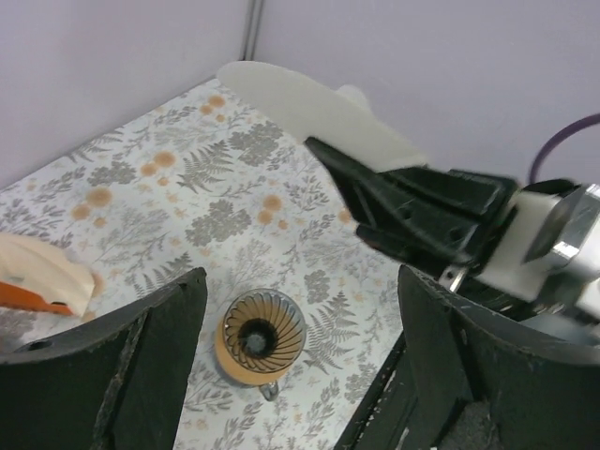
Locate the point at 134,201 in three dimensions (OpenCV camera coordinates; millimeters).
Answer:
(-322, -47, 688)

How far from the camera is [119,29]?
2.067 feet

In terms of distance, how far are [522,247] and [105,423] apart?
210mm

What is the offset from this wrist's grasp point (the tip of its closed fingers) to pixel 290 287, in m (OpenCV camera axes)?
(-0.027, 0.095, 0.541)

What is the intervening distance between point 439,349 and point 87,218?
0.69m

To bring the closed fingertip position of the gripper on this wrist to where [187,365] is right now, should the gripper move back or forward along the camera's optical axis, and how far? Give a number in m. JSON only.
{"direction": "back", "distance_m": 0.025}

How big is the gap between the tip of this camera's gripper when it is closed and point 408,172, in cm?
12.0

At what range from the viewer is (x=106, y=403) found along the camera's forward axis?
0.242ft

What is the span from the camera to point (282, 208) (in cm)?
77.4

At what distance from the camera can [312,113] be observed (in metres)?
0.23

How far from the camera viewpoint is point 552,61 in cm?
63.2

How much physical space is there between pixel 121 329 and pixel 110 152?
74.9cm

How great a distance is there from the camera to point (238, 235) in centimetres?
71.4

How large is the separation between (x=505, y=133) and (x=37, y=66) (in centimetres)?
84.7

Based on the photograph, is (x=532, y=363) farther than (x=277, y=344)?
No

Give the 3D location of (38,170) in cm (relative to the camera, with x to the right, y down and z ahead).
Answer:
(-48.8, -10.2, 66.5)

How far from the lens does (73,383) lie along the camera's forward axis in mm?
63

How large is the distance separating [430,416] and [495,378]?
0.150 ft

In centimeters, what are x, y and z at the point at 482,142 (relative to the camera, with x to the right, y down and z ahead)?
(38.2, -18.0, 79.0)

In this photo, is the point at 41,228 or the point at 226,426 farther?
the point at 41,228

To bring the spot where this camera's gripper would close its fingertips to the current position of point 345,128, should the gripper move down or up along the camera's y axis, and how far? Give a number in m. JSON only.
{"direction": "up", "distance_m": 0.080}

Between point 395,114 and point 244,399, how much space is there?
2.236 feet

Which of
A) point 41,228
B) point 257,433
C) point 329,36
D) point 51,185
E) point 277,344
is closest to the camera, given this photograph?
point 277,344

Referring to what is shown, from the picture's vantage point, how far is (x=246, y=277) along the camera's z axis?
67.6 cm

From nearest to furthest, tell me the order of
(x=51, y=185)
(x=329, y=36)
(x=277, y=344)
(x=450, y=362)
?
1. (x=450, y=362)
2. (x=277, y=344)
3. (x=51, y=185)
4. (x=329, y=36)

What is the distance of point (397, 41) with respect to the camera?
2.490ft

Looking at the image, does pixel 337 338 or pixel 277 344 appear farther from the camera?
pixel 337 338
